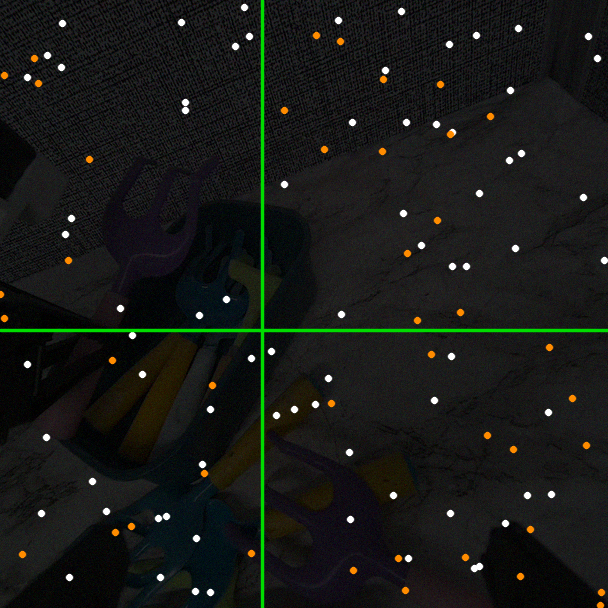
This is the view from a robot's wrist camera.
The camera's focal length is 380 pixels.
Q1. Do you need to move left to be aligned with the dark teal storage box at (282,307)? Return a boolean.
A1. true

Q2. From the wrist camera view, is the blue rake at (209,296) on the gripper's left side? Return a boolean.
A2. true

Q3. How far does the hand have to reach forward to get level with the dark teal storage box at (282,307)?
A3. about 22.5 cm

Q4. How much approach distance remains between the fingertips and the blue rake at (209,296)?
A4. about 26.7 cm

